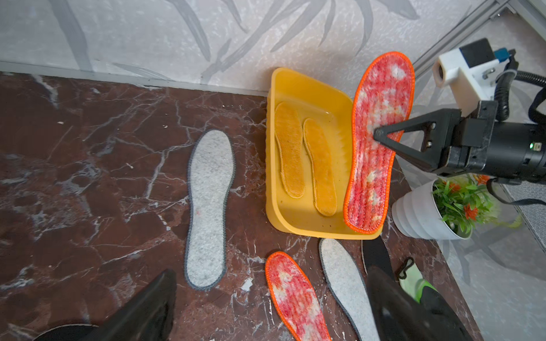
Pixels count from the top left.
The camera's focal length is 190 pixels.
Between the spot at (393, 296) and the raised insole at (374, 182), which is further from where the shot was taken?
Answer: the raised insole at (374, 182)
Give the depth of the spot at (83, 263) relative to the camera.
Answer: 0.244 meters
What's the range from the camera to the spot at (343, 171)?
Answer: 0.494 meters
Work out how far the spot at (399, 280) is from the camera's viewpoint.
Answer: 0.434 meters
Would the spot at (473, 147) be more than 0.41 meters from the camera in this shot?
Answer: no
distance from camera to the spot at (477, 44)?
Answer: 0.220 meters
